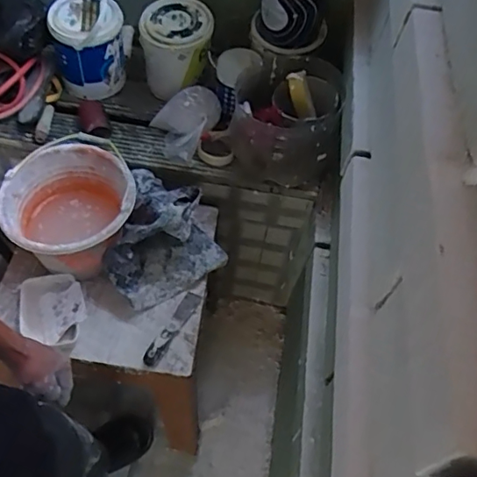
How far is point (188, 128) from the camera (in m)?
1.226
